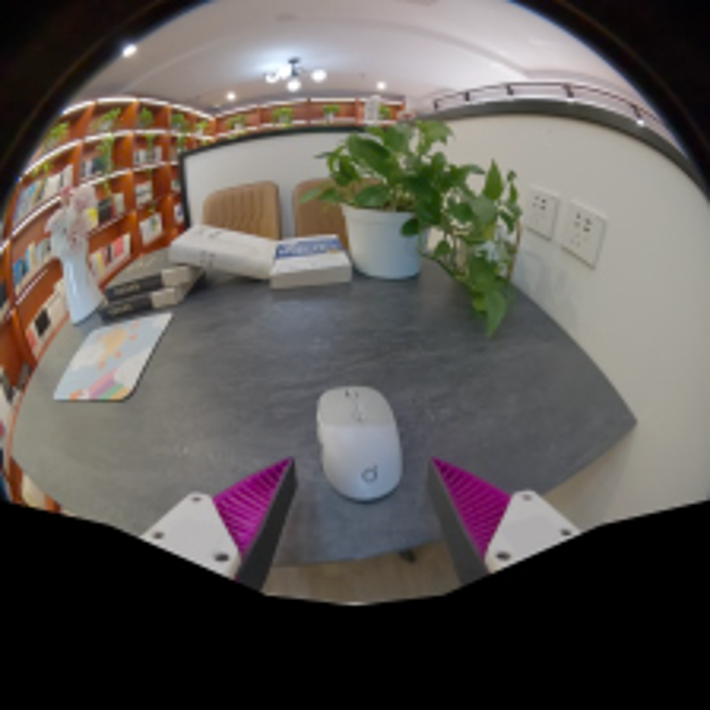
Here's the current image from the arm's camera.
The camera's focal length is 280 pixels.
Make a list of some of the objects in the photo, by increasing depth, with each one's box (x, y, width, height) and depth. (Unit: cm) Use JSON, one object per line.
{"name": "white computer mouse", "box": [317, 387, 86, 114], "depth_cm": 20.1}
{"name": "white wall socket", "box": [526, 187, 32, 51], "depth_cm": 36.5}
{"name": "green potted plant", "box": [301, 120, 222, 216], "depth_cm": 36.9}
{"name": "book", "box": [105, 247, 98, 54], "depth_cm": 41.0}
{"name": "book", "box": [98, 269, 105, 51], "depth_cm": 41.4}
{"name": "book", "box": [168, 225, 111, 54], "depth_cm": 44.5}
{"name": "white vase", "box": [342, 206, 86, 73], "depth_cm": 44.5}
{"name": "book", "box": [269, 235, 83, 53], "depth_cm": 48.7}
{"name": "brown chair", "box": [292, 178, 57, 72], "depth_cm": 97.9}
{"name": "brown chair", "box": [203, 181, 79, 60], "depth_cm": 113.3}

